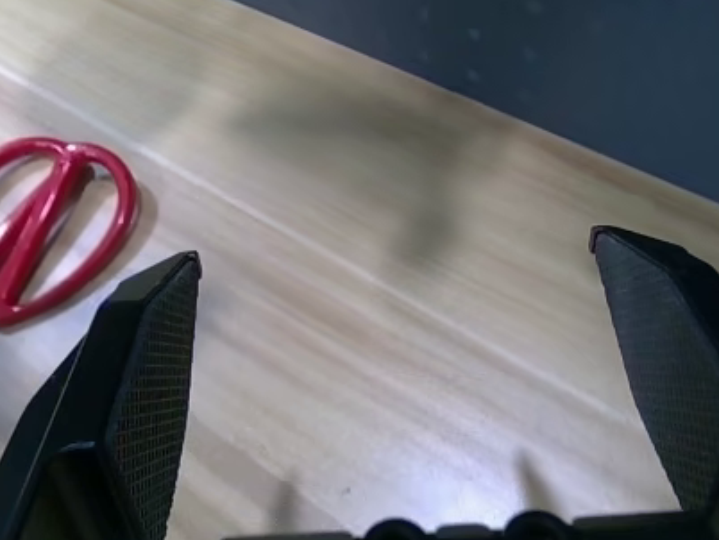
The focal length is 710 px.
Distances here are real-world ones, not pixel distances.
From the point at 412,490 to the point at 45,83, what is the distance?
0.793 feet

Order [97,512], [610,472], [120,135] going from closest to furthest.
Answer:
[97,512]
[610,472]
[120,135]

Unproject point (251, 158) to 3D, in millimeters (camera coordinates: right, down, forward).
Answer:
(-43, -45, 281)

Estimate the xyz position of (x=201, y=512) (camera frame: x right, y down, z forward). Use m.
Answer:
(-0.046, 0.071, 0.211)

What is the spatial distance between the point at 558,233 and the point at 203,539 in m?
0.153

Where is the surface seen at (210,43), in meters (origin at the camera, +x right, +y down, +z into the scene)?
(-0.069, -0.104, 0.319)

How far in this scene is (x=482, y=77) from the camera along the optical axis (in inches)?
10.69

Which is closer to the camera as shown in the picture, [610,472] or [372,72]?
[610,472]

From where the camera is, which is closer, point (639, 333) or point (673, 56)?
point (639, 333)

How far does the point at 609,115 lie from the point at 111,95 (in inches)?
8.20

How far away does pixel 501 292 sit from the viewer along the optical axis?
24.0cm

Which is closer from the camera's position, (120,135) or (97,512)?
(97,512)

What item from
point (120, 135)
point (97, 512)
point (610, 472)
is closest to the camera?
point (97, 512)

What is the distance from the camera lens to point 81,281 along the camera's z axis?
10.12 inches

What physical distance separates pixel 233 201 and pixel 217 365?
6.7cm

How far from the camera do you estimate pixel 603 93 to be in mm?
241

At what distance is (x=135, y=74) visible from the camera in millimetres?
313

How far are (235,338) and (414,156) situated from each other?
0.324 ft

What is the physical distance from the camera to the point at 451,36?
26.2 centimetres

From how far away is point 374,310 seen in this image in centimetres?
24.1

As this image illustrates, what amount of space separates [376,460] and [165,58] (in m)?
0.206

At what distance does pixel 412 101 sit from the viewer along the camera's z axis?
0.290m

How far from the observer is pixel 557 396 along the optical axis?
220mm
